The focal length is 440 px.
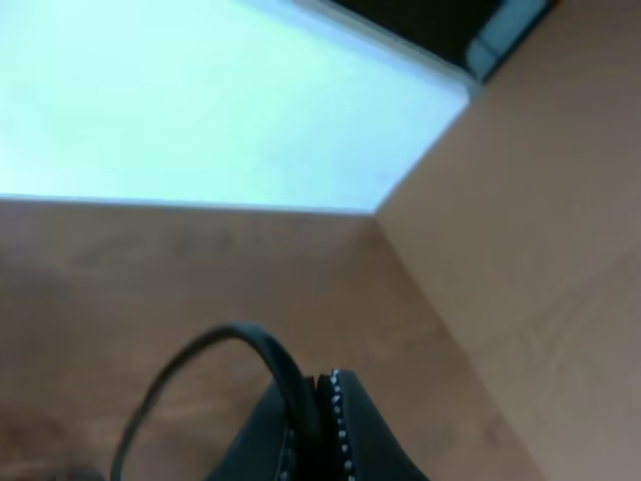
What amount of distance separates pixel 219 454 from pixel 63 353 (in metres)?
0.21

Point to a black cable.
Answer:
(273, 354)

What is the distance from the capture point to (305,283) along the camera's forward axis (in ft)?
2.60

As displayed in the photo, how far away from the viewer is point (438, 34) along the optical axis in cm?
77.1

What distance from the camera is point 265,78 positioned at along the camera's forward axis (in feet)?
2.02

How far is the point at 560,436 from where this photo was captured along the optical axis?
79.8 centimetres

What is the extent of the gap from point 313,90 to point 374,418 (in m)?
0.66

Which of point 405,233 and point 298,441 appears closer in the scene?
point 298,441

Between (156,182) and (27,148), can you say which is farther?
(156,182)

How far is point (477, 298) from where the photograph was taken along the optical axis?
908 millimetres

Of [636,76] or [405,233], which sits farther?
[405,233]

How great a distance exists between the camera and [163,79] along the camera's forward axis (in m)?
0.54

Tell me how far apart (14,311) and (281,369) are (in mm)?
518

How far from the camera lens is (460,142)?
92.6 centimetres

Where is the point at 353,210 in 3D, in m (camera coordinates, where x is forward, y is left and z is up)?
(1.055, -0.079, 0.073)

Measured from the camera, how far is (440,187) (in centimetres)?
96.2

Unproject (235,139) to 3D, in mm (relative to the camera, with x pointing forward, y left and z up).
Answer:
(681, 133, 158)

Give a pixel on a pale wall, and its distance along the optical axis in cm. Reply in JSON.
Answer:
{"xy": [126, 108], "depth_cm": 54.5}

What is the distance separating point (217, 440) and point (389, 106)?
2.026 ft
